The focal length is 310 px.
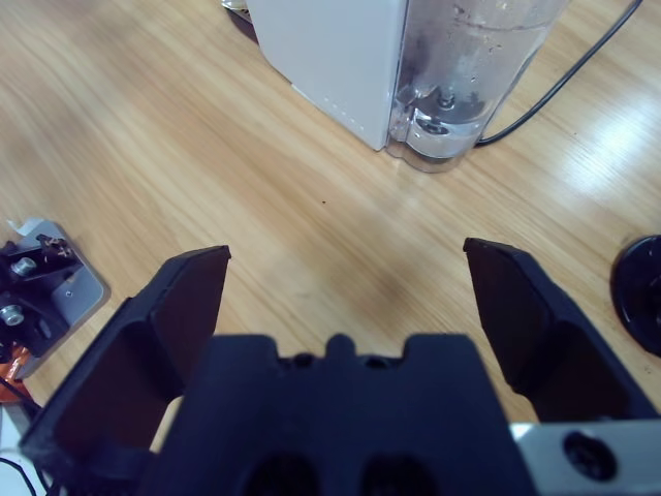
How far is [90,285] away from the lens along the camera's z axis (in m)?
0.27

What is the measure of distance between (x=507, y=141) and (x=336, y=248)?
0.661 ft

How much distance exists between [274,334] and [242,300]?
0.139ft

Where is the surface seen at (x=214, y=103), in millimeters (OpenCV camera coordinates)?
(-134, -171, 329)

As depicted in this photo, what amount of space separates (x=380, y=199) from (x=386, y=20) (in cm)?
14.0

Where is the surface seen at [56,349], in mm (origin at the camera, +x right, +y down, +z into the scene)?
(-251, 77, 267)

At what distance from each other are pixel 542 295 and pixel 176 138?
0.36 meters

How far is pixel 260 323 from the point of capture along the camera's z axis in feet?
0.87

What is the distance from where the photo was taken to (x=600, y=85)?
0.31m

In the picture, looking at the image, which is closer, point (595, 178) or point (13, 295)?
point (13, 295)

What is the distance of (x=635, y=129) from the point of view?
0.981 ft

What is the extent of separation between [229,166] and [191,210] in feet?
0.19

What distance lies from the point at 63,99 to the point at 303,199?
1.026ft

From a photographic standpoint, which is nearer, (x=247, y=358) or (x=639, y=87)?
(x=247, y=358)

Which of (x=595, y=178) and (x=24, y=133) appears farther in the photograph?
(x=24, y=133)

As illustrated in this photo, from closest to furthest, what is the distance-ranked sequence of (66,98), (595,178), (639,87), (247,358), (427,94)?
(247,358), (427,94), (595,178), (639,87), (66,98)

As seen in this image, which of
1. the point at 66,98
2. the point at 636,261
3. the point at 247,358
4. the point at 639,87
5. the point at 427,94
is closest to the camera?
the point at 247,358

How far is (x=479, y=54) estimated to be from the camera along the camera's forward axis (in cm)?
17.4

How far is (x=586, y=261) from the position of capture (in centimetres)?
26.7

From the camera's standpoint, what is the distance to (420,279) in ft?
0.89

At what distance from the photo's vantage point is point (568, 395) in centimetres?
7.2

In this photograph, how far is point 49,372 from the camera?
0.26 m

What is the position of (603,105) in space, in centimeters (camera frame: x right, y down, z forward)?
(27.3, -16.2, 30.8)
